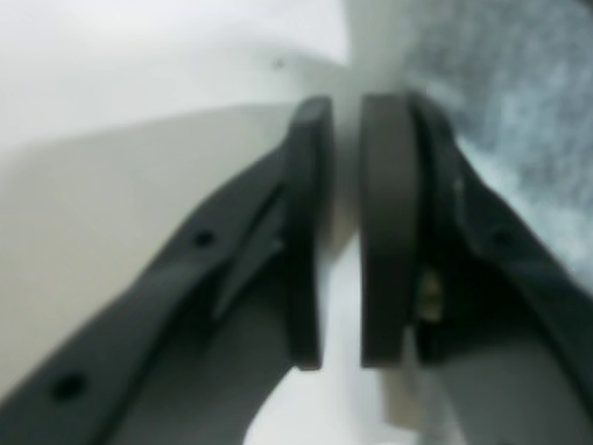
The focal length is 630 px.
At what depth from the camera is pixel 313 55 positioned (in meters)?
0.117

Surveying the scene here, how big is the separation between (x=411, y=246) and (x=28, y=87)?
72 mm

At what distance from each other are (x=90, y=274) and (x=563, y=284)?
3.33 inches

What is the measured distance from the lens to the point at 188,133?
0.388 ft

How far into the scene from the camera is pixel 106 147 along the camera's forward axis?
118mm

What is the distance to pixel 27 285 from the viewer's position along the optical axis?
12.1 centimetres

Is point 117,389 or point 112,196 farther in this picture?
point 112,196

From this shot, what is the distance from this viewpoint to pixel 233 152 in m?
0.120

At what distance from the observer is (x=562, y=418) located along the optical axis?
65 mm

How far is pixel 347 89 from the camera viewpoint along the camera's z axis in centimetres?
12.0

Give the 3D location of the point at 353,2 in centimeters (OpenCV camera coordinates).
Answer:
(1.1, -4.1, 11.6)

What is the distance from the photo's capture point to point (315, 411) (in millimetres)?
137

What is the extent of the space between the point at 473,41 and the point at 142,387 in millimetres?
86

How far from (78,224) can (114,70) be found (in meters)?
0.029

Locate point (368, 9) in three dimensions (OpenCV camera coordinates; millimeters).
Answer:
(14, -40, 116)

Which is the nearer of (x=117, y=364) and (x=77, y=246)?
(x=117, y=364)

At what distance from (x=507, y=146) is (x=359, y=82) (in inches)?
1.27

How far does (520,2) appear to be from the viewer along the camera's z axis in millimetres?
114

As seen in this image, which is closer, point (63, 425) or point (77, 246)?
point (63, 425)

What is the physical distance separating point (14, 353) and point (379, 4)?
9.3cm

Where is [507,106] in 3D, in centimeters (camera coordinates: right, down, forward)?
(4.1, -2.3, 11.9)
